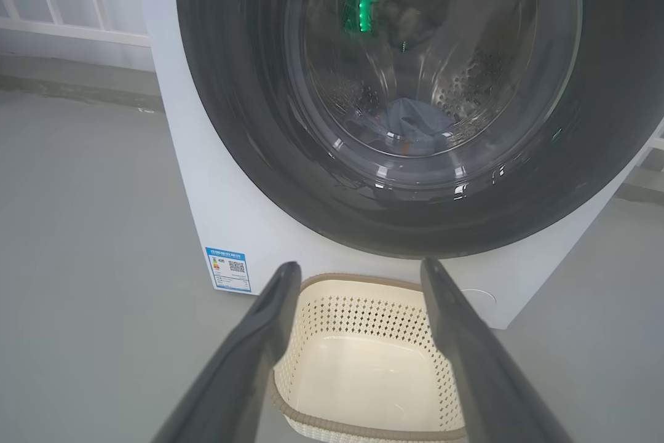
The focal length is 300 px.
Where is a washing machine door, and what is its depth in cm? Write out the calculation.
Location: (252, 154)
Edge pixels: (215, 129), (653, 129)
Span in the image = 653 - 215 = 438 px
Physical span ≈ 45.6 cm
Depth = focal length · physical span / span in the image = 300 · 45.6 / 438 = 31.2 cm
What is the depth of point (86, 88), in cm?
92.7
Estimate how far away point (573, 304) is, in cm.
69.7
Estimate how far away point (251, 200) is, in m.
0.421
